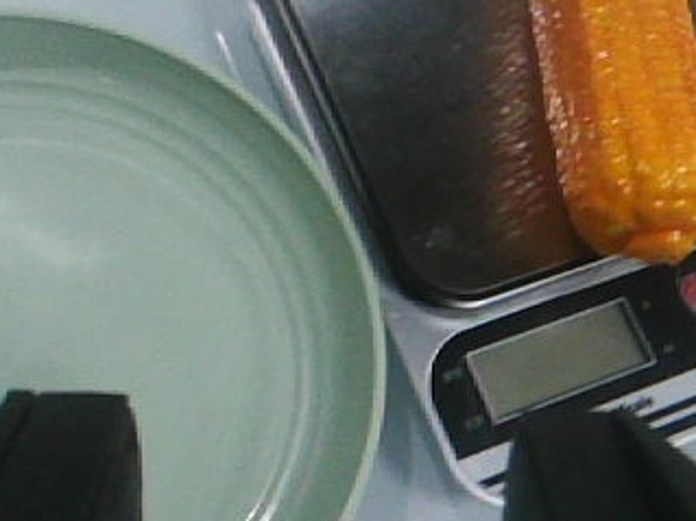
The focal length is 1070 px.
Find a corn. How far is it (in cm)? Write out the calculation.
Location: (627, 88)
Edge pixels: (539, 65), (695, 31)
Apparent size = sqrt((695 - 539)**2 + (65 - 31)**2) = 160 px
Actual size ~ 4.3 cm
Distance = focal length * actual size / apparent size = 1070 * 4.3 / 160 = 28.8 cm
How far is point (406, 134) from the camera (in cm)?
30.6
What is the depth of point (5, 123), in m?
0.313
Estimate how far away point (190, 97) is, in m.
0.314
